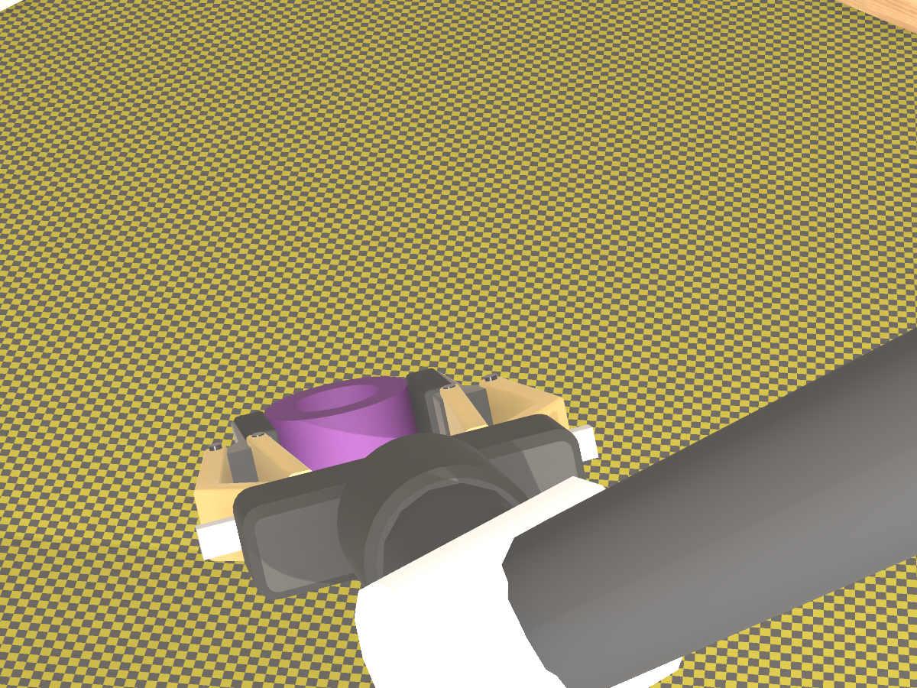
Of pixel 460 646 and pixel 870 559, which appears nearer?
pixel 870 559

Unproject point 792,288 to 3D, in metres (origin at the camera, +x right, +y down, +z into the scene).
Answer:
(0.421, -0.070, 2.799)

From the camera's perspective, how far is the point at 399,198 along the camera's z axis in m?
2.967

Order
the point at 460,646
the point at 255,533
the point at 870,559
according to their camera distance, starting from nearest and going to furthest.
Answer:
the point at 870,559
the point at 460,646
the point at 255,533

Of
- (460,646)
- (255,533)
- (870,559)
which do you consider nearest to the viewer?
(870,559)

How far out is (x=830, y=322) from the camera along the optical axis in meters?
2.746

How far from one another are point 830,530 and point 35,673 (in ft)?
6.439

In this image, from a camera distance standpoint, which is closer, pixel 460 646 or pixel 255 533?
pixel 460 646

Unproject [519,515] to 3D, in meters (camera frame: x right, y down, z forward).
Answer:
(0.015, 0.042, 0.548)

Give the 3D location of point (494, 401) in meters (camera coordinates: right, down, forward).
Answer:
(0.012, 0.020, 0.762)

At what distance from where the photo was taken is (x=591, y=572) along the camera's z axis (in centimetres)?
50.5

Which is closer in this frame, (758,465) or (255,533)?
(758,465)

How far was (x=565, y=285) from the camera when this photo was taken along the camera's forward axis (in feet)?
9.233

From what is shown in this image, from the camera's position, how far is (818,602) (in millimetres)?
2382

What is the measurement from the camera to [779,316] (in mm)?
2756

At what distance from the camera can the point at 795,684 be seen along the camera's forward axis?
2.293 meters

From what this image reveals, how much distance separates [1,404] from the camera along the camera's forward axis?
2662mm

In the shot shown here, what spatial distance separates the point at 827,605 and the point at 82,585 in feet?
2.649

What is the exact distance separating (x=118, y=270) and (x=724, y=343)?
0.781 metres

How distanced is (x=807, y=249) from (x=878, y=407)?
2.443 meters

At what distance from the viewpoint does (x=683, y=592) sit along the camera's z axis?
490mm

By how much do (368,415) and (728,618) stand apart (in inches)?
11.99
